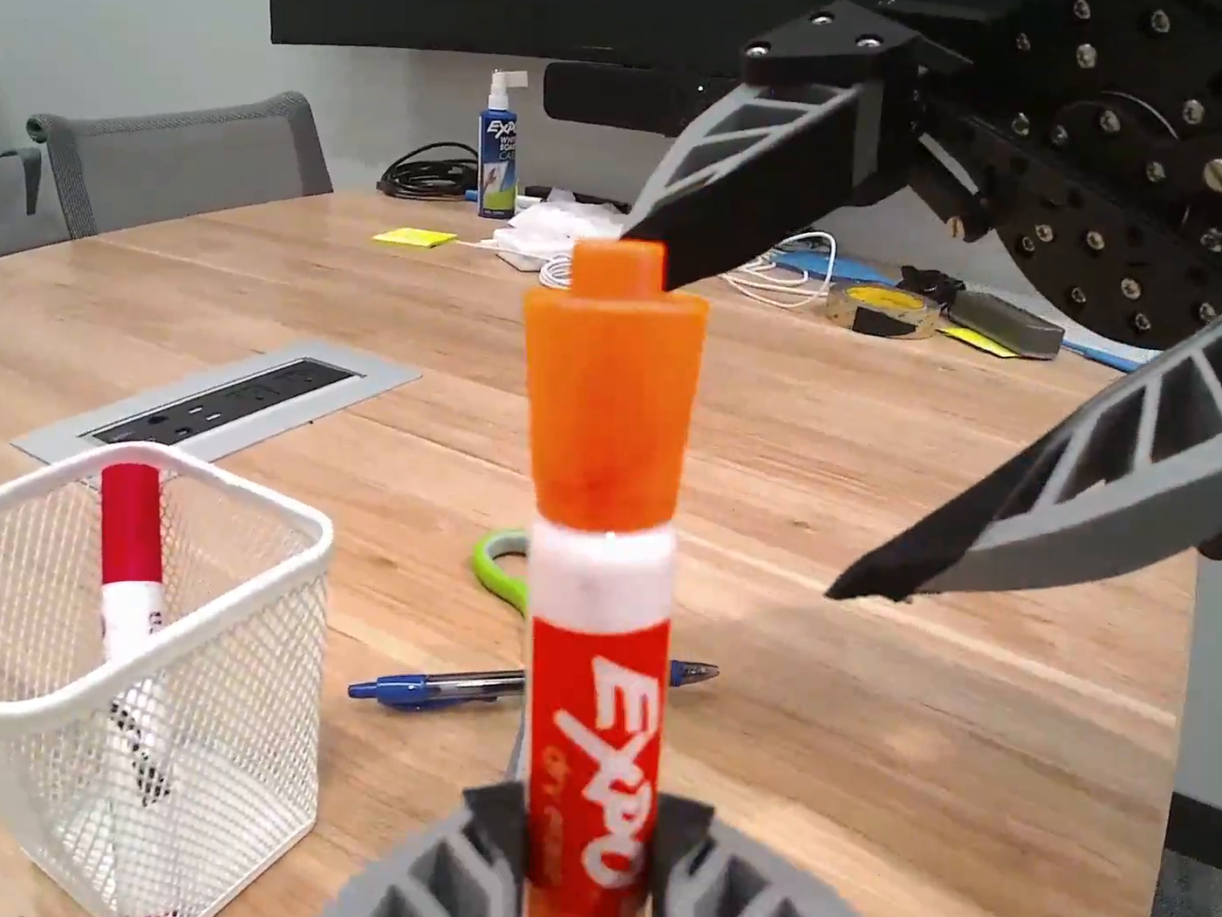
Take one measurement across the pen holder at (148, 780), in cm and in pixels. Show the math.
Physical size ≈ 13.3 cm
Edge pixels: (25, 475), (291, 845)
Apparent size = √((291 - 25)² + (845 - 475)²) = 456 px
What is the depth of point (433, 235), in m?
1.006
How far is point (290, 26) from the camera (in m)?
1.262
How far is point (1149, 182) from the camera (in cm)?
15.1
